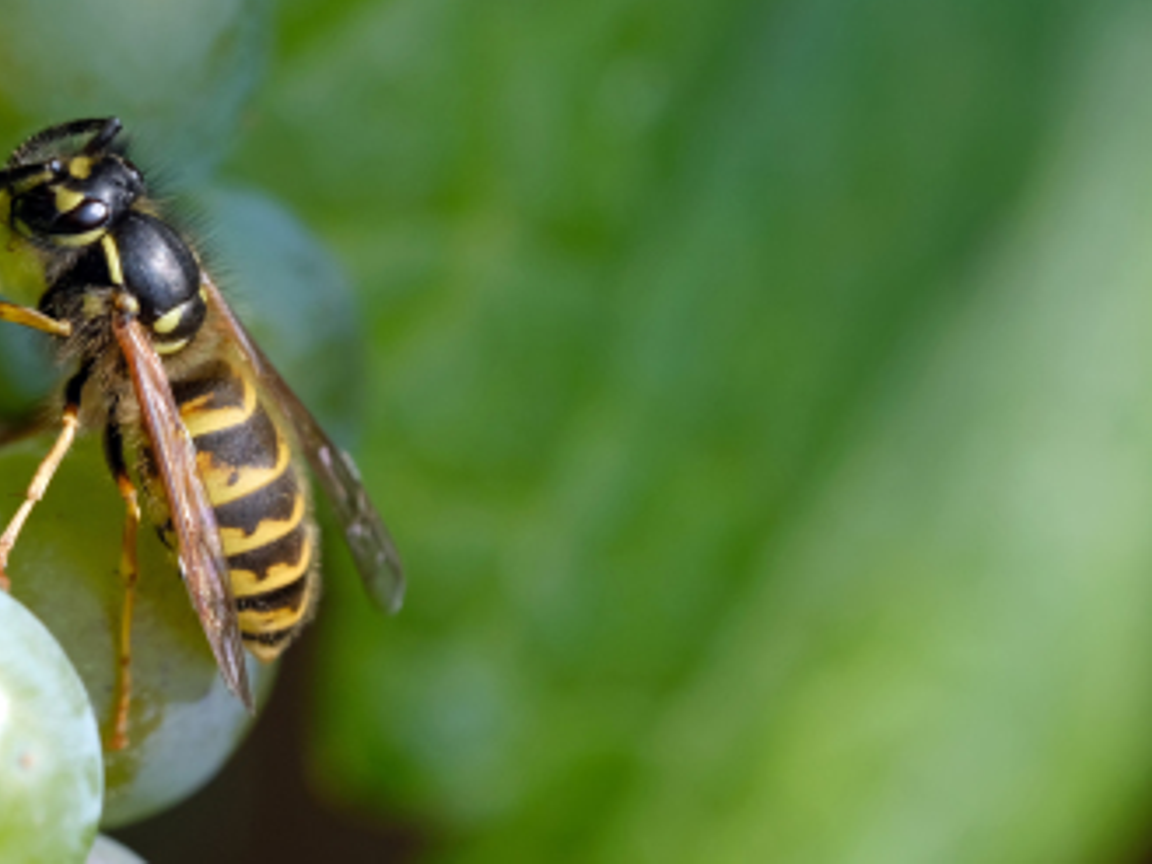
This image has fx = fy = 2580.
The photo places the green grape at 89,613 at a depth of 61 mm.
For the wasp versus point 288,96, closer to the camera is the wasp.
Measured from the camera, point 152,491 is 65 mm away.
The distance from the camera to point 148,138 comes out to 67 mm.
